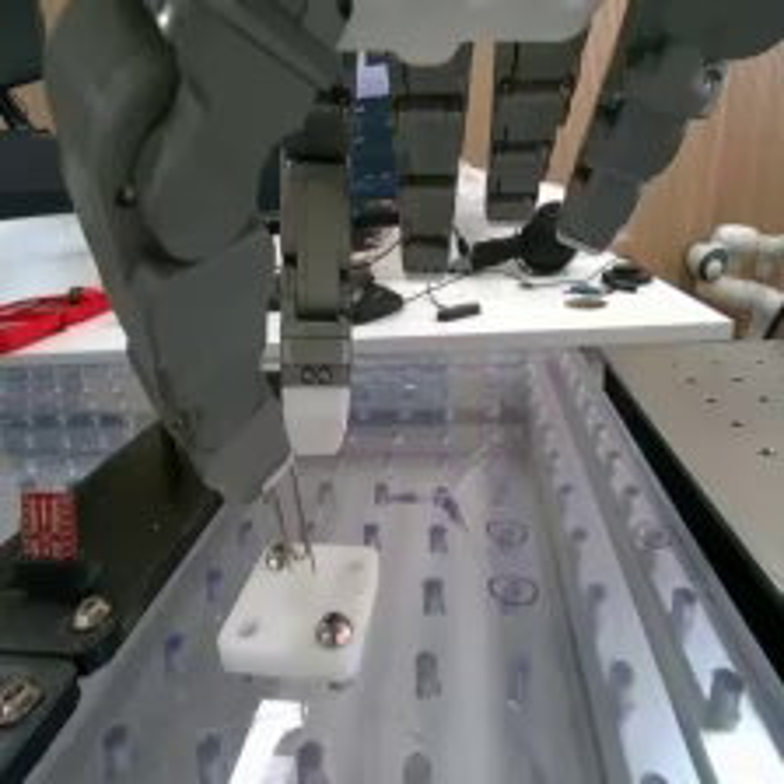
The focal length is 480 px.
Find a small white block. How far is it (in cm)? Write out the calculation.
Position in the image: (271, 631)
Edge pixels: (232, 614), (369, 614)
Apparent size = 369 - 232 = 137 px
Physical size ≈ 3.9 cm
Distance = focal length · physical size / apparent size = 480 · 3.9 / 137 = 13.7 cm
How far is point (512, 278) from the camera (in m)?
0.879
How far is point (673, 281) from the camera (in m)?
2.329
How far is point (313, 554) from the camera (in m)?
0.158
